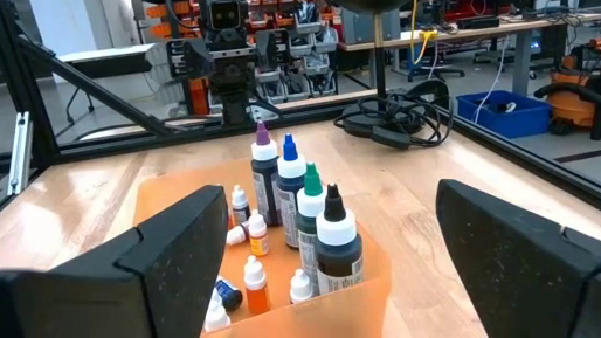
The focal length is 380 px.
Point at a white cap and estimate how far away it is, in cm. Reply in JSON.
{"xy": [255, 280], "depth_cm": 29.5}
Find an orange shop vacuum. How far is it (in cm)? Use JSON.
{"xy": [588, 91], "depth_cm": 232.4}
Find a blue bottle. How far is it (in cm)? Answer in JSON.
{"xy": [291, 163], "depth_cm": 36.0}
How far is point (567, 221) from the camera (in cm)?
38.4
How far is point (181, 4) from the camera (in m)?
2.308
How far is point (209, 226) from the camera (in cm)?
8.7
